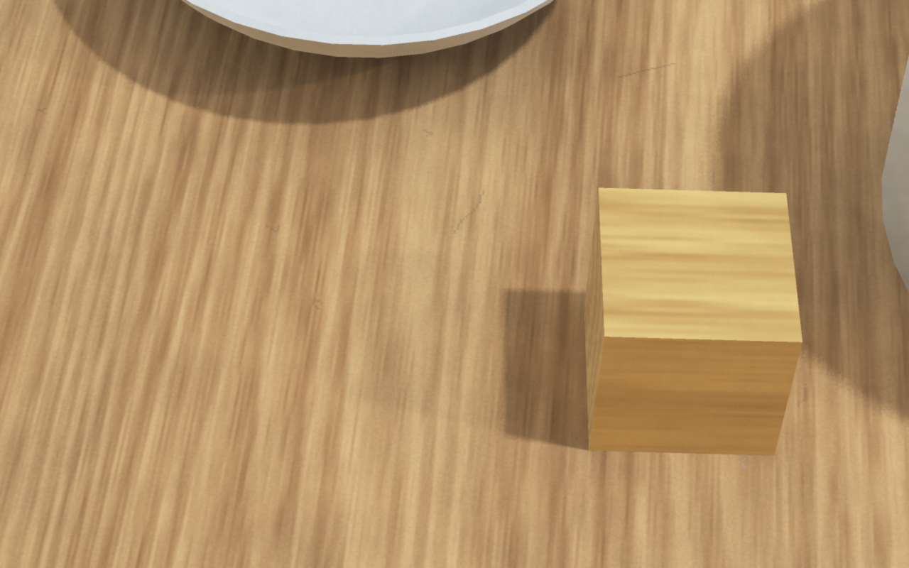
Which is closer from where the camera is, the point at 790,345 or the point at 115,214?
the point at 790,345

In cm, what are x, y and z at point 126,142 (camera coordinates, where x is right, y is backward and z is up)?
(-8.7, -60.0, 3.7)

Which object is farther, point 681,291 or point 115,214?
point 115,214

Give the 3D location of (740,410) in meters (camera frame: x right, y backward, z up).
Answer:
(0.066, -0.529, -0.029)

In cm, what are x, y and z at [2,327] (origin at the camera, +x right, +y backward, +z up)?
(-11.1, -56.0, -1.1)

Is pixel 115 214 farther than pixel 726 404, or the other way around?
pixel 115 214

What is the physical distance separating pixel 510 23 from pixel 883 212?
109mm

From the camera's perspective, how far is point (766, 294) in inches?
20.36

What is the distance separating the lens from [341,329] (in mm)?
563

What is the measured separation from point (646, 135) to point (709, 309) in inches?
4.12

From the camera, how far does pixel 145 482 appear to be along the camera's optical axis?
533 mm

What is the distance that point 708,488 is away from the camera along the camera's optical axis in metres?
0.537

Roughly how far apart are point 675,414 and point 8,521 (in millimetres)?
156

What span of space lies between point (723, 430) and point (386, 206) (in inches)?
4.37

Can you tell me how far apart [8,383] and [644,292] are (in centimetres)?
15.6

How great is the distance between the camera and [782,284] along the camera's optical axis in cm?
51.9

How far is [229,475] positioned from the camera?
1.754 feet

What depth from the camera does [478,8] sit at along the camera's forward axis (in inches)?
24.70

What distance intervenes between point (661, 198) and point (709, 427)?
0.055 metres

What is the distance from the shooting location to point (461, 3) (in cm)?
63.1

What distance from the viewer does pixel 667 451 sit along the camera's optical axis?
21.35 inches
